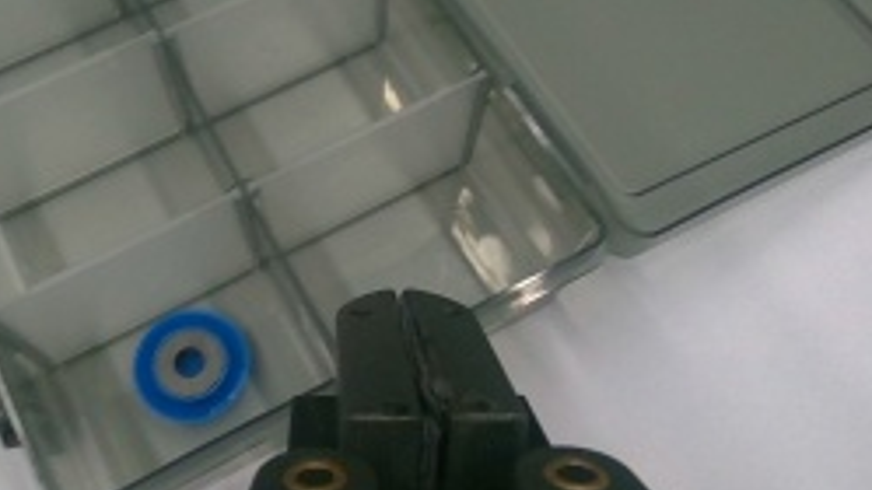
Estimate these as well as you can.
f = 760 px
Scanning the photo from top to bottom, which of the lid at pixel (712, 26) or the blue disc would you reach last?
the blue disc
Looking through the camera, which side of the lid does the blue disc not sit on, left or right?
right
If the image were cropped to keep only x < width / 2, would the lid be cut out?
yes
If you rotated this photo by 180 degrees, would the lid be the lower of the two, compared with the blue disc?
yes
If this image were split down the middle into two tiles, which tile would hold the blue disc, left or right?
left
